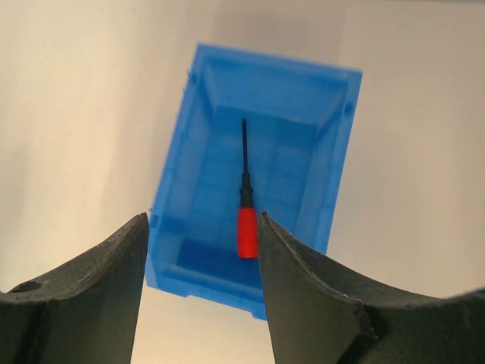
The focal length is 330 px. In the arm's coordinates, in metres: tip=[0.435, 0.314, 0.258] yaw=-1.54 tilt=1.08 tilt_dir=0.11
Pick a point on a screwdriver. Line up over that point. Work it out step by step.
Screwdriver: pixel (247, 222)
Going straight down, the gripper lands at: (233, 238)
Offset right in the image ≈ 0.017 m
Offset up in the image ≈ 0.016 m
Image right, in the arm's axes = (cos(yaw), sin(yaw)) = (cos(-1.54), sin(-1.54)) = (0.031, -1.000)
Image up, in the arm's axes = (-sin(yaw), cos(yaw)) = (1.000, 0.031)
Move = offset right * image right + offset up * image up = 0.017 * (0.031, -1.000) + 0.016 * (1.000, 0.031) = (0.017, -0.017) m
Target = tip + move = (0.435, 0.314) + (0.017, -0.017) = (0.452, 0.297) m
Distance to move = sqrt(0.017^2 + (-0.017)^2) = 0.024 m
Already lined up (within 0.02 m)? 0.024 >= 0.02, so no
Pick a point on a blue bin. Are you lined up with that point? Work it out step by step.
Blue bin: pixel (292, 96)
Going straight down, the gripper lands at: (233, 238)
Offset right in the image ≈ 0.067 m
Offset up in the image ≈ 0.143 m
Image right, in the arm's axes = (cos(yaw), sin(yaw)) = (cos(-1.54), sin(-1.54)) = (0.031, -1.000)
Image up, in the arm's axes = (-sin(yaw), cos(yaw)) = (1.000, 0.031)
Move = offset right * image right + offset up * image up = 0.067 * (0.031, -1.000) + 0.143 * (1.000, 0.031) = (0.145, -0.063) m
Target = tip + move = (0.435, 0.314) + (0.145, -0.063) = (0.580, 0.251) m
Distance to move = sqrt(0.145^2 + (-0.063)^2) = 0.158 m
Lined up (within 0.02 m)? 0.158 >= 0.02, so no
